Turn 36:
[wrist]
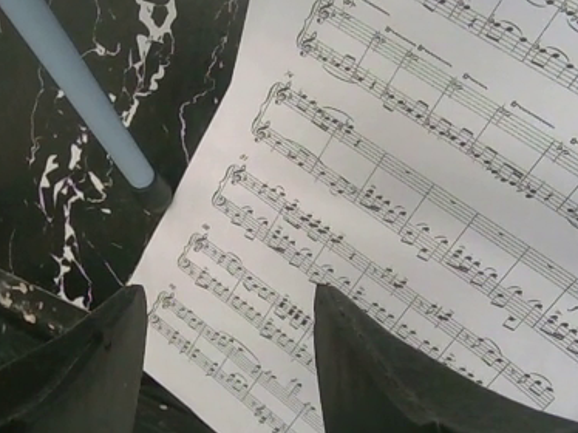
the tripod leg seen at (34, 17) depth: 19 cm.
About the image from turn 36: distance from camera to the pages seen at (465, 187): 26 cm.
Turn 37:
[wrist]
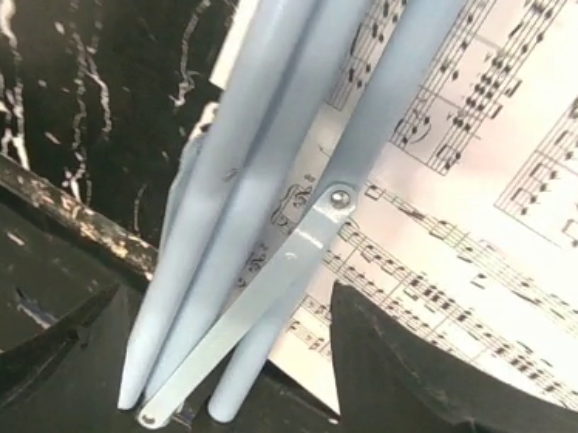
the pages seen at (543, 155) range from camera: 19 cm.
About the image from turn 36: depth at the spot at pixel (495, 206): 25 cm.
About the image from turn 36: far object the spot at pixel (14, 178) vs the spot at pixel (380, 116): The spot at pixel (14, 178).
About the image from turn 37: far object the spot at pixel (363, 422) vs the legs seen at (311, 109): The legs seen at (311, 109).
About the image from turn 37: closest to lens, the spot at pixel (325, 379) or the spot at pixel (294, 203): The spot at pixel (294, 203).
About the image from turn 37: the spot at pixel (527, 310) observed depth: 21 cm.
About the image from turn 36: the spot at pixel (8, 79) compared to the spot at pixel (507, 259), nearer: The spot at pixel (507, 259).
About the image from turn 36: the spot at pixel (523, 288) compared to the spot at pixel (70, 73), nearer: The spot at pixel (70, 73).
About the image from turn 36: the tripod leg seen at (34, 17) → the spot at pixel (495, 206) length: 19 cm.
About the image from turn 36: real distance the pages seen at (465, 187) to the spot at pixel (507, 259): 3 cm.
